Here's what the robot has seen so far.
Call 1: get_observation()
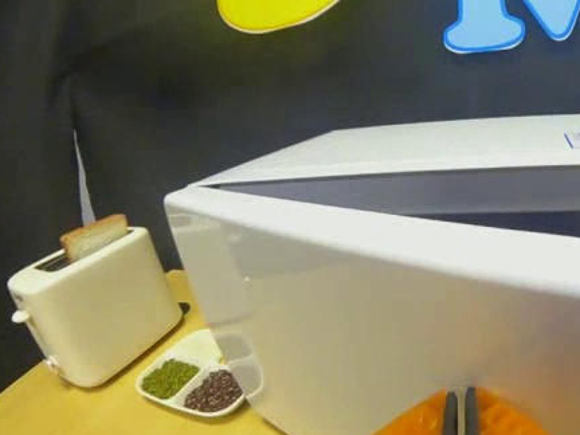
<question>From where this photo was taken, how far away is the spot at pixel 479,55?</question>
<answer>Looks like 0.515 m.</answer>
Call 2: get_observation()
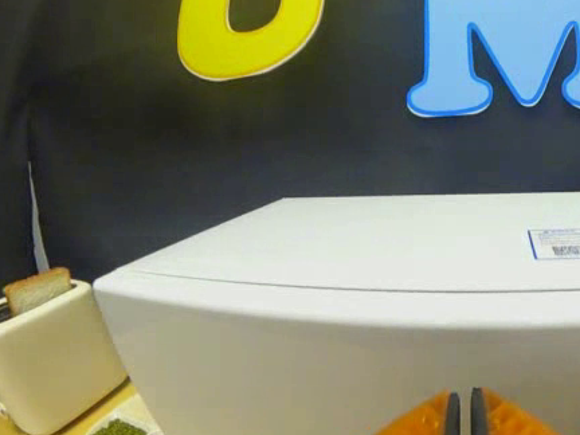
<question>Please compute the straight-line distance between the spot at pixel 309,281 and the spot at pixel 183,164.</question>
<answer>They're about 0.530 m apart.</answer>
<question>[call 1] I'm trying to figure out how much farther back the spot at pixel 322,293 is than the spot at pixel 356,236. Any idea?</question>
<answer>The gap is 0.024 m.</answer>
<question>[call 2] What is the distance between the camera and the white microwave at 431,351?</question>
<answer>That's 0.163 m.</answer>
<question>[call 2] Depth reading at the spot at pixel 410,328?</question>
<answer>Depth: 0.164 m.</answer>
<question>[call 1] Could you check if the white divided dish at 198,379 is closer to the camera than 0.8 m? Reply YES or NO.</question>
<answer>YES.</answer>
